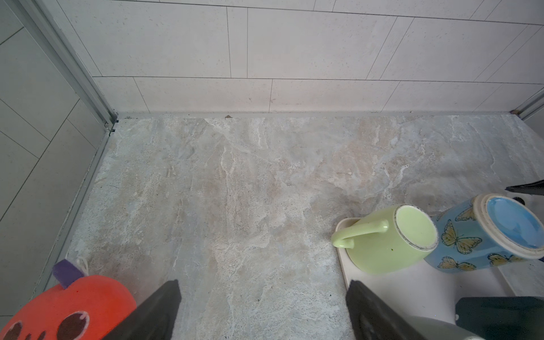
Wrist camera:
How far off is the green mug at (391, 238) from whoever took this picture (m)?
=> 0.241 m, roughly.
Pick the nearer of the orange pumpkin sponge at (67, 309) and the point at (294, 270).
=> The orange pumpkin sponge at (67, 309) is nearer.
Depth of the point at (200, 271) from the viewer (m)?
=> The camera is 0.294 m from the point at (200, 271).
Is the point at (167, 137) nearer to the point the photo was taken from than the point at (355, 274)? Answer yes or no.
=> No.
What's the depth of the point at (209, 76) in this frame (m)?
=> Approximately 0.430 m.
